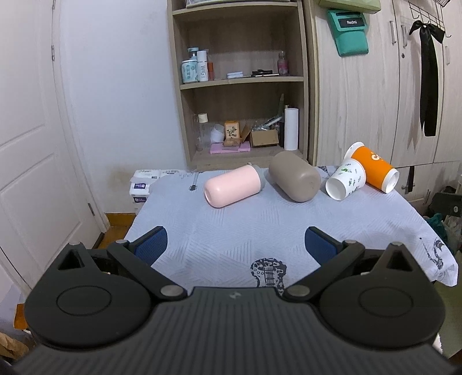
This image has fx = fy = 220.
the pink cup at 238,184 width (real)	5.9 centimeters
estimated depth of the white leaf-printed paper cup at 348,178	38.8 centimeters
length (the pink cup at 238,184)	12.3 centimeters
